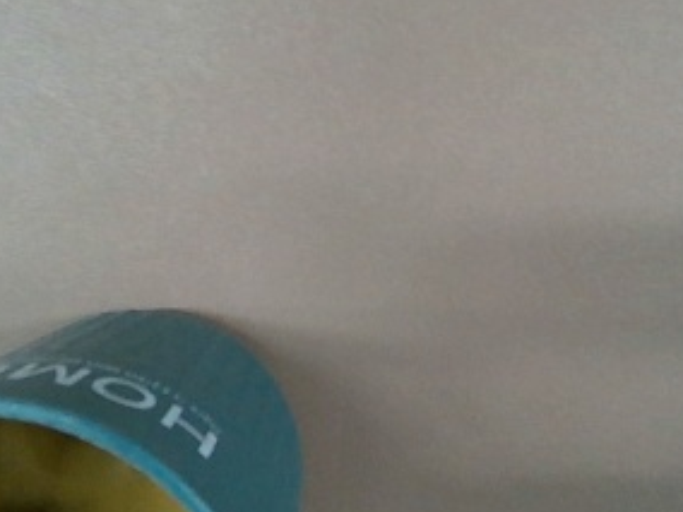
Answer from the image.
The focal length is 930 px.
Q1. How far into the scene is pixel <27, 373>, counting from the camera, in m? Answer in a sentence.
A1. The depth is 0.152m.

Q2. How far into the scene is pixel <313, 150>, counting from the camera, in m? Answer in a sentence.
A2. The depth is 0.221m.

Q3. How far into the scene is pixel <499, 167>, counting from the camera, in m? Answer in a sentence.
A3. The depth is 0.221m.

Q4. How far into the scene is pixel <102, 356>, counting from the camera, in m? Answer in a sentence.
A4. The depth is 0.170m.

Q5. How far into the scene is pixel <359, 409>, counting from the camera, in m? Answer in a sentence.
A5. The depth is 0.228m.

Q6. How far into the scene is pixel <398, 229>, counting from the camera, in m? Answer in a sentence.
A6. The depth is 0.223m.

